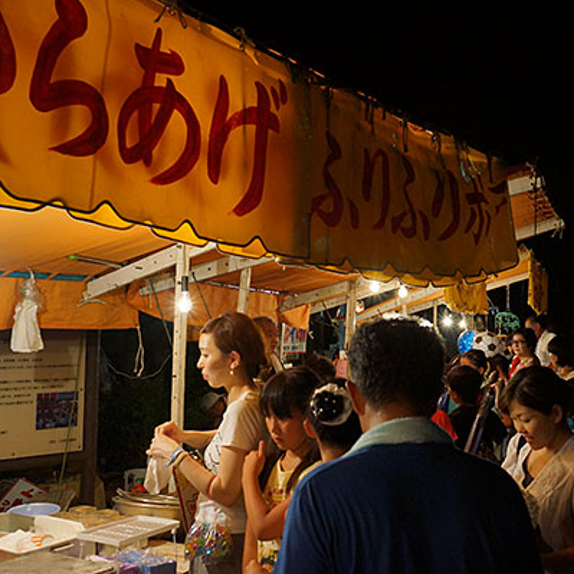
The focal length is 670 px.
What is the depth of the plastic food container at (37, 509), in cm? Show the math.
Opposite edges: (7, 511), (60, 507)
Actual span ≈ 37.4 cm
Apparent span = sqrt((60 - 7)^2 + (511 - 507)^2) = 53 px
Depth = focal length * actual span / apparent span = 670 * 37.4 / 53 = 472.8 cm
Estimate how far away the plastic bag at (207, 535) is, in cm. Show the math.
Opposite edges: (207, 500), (207, 564)
Actual span ≈ 33.6 cm
Apparent span = 564 - 500 = 64 px
Depth = focal length * actual span / apparent span = 670 * 33.6 / 64 = 351.8 cm
